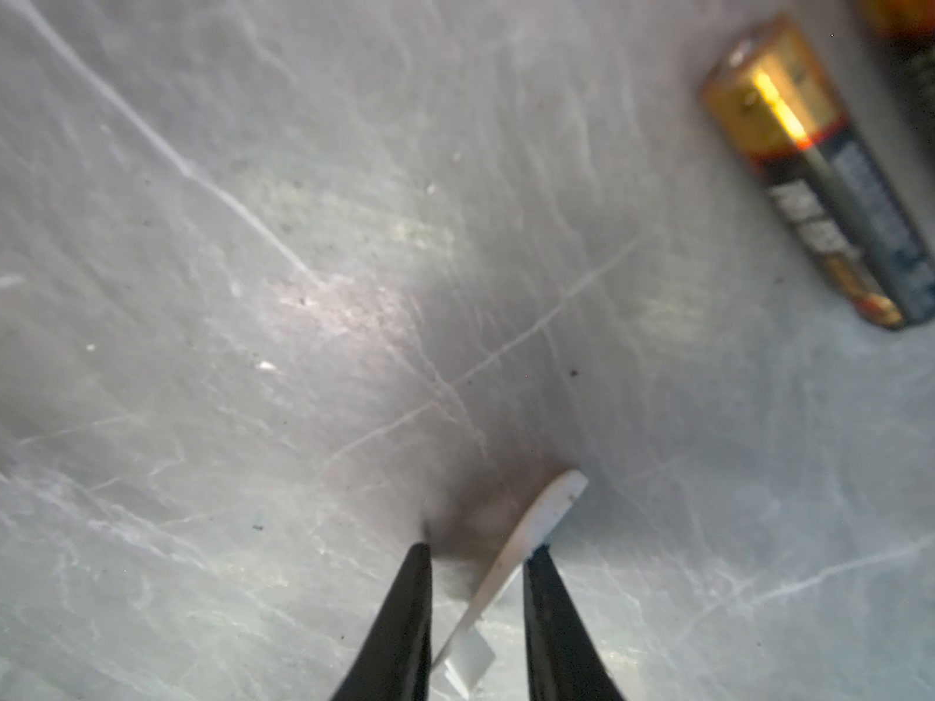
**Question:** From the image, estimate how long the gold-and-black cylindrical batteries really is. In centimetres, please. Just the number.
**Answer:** 4.4

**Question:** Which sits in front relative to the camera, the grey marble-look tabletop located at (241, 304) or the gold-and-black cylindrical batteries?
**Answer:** gold-and-black cylindrical batteries

